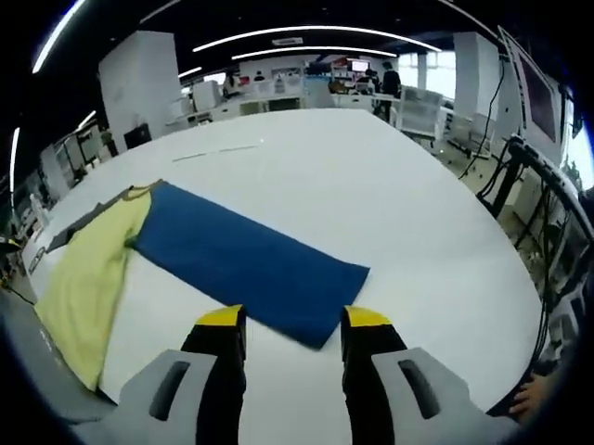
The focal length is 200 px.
Looking through the camera, point 320,375 is about 10.3 cm away.
As the crow flies, point 200,290 to point 203,217 is 12.2 cm.
Point 252,332 appears at a camera distance of 13.3 cm.
Point 218,231 appears at a camera distance of 22.9 cm.
The straight-line distance between point 252,332 and point 412,173 is 34.3 cm.
Point 412,173 lies at roughly 30.0 cm from the camera.
In camera coordinates, point 451,131 has a depth of 189.8 cm.
